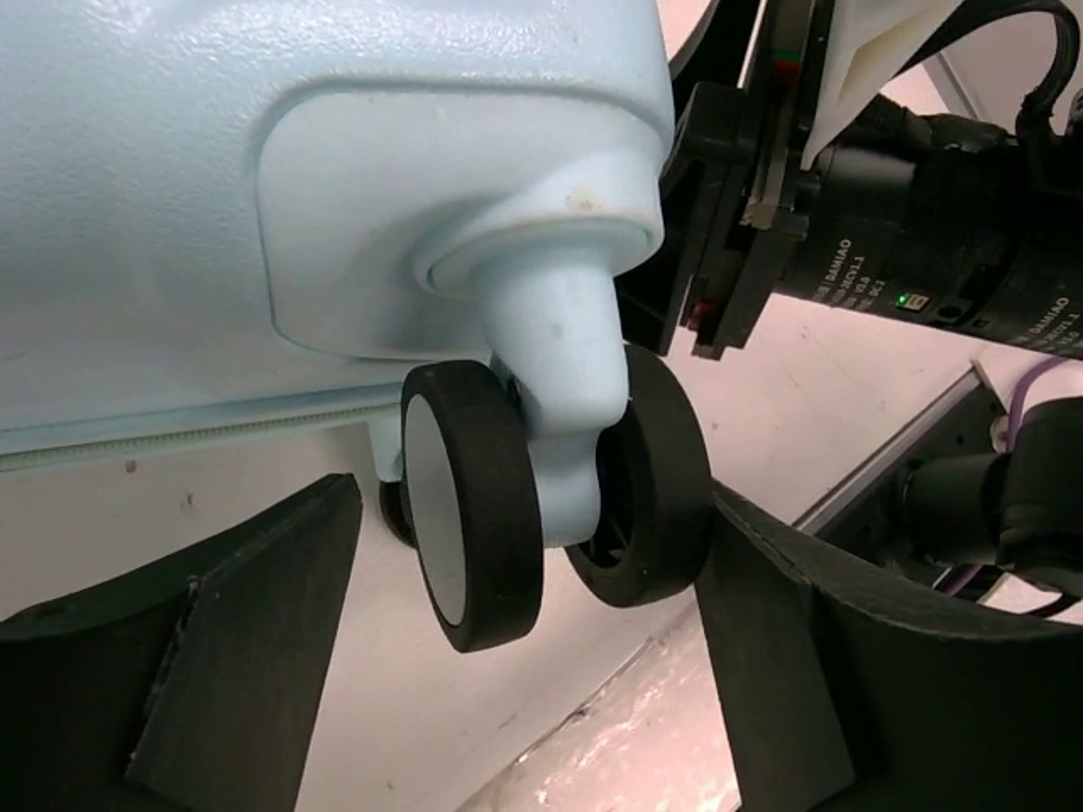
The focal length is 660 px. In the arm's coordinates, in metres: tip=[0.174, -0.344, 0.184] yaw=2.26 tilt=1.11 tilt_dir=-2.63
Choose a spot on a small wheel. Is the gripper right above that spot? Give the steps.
Small wheel: pixel (645, 557)
Going straight down, the gripper lands at: (520, 487)
Offset right in the image ≈ 0.015 m
Offset up in the image ≈ -0.015 m
Image right, in the arm's axes = (cos(yaw), sin(yaw)) = (cos(2.26), sin(2.26)) = (-0.636, 0.772)
Image up, in the arm's axes = (-sin(yaw), cos(yaw)) = (-0.772, -0.636)
Move = offset right × image right + offset up × image up = 0.015 × (-0.636, 0.772) + (-0.015) × (-0.772, -0.636) = (0.002, 0.021) m
New position = tip + move = (0.174, -0.344) + (0.002, 0.021) = (0.176, -0.323) m
Length of the move = √(0.002² + 0.021²) = 0.021 m
Lined up (within 0.02 m)? 0.021 ≥ 0.02, so no
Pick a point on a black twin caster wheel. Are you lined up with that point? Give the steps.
Black twin caster wheel: pixel (471, 515)
Going straight down, the gripper lands at: (520, 487)
Offset right in the image ≈ -0.018 m
Offset up in the image ≈ -0.008 m
Image right, in the arm's axes = (cos(yaw), sin(yaw)) = (cos(2.26), sin(2.26)) = (-0.636, 0.772)
Image up, in the arm's axes = (-sin(yaw), cos(yaw)) = (-0.772, -0.636)
Move = offset right × image right + offset up × image up = -0.018 × (-0.636, 0.772) + (-0.008) × (-0.772, -0.636) = (0.018, -0.009) m
New position = tip + move = (0.174, -0.344) + (0.018, -0.009) = (0.192, -0.353) m
Length of the move = √(0.018² + (-0.009)²) = 0.02012 m
Lined up (within 0.02 m)? 0.02012 ≥ 0.02, so no
